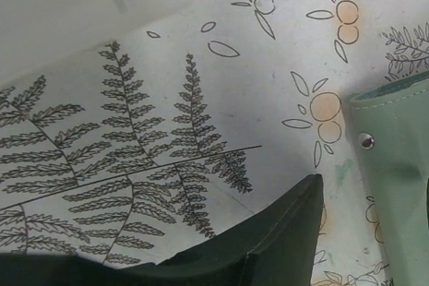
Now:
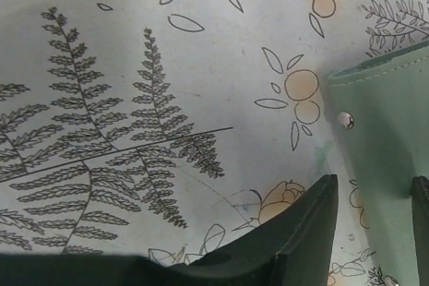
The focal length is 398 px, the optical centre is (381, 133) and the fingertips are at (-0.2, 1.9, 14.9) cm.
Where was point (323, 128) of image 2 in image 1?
[344, 147]
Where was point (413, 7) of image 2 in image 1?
out of view
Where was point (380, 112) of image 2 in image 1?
[398, 133]
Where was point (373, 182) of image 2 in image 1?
[388, 198]
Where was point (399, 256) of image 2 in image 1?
[412, 270]
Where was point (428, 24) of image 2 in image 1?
out of view
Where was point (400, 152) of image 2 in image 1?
[415, 171]
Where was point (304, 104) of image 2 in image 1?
[327, 125]
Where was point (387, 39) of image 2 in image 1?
[405, 64]
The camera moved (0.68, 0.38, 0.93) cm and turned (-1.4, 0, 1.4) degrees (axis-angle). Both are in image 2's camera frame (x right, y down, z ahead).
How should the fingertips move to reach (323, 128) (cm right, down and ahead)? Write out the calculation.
Match in image 1: (344, 147)
Lens distortion: small
Corrected for the turn = (344, 147) rotated by (1.4, 0, -1.4) degrees = (344, 138)
Disparity in x = 344 − 323 = 21 px
Pixels from centre = 344 − 381 = -37 px
Depth = (focal length × move right − pixels from centre × move ahead) ÷ disparity = (398 × 0.68 − (-37) × 0.93) ÷ 21 = (270.64 − (-34.41)) ÷ 21 = 305.05 ÷ 21 = 14.5 cm
Right of the camera = (x − centre x) × depth ÷ focal length = (323 − 381) × 14.5 ÷ 398 = -2.1 cm
Down from the camera = (y − centre y) × depth ÷ focal length = (128 − 133) × 14.5 ÷ 398 = -0.2 cm
From the fingertips = (right, down, depth) − fingertips = (-2.1, -0.2, 14.5) − (-0.2, 1.9, 14.9) = (-1.9, -2.1, -0.4) cm
Would the fingertips close on that exact spot? maybe
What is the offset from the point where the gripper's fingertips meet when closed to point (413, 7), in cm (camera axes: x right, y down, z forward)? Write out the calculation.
Match in image 1: out of view, so can't triangulate
Depth ≈ 16.2 cm
Right of the camera = (x − centre x) × depth ÷ focal length = (413 − 381) × 16.2 ÷ 398 = 1.3 cm
Down from the camera = (y − centre y) × depth ÷ focal length = (7 − 133) × 16.2 ÷ 398 = -5.1 cm
From the fingertips = (right, down, depth) − fingertips = (1.3, -5.1, 16.2) − (-0.2, 1.9, 14.9) = (1.5, -7.0, 1.3) cm
Would the fingertips close on that exact spot? no
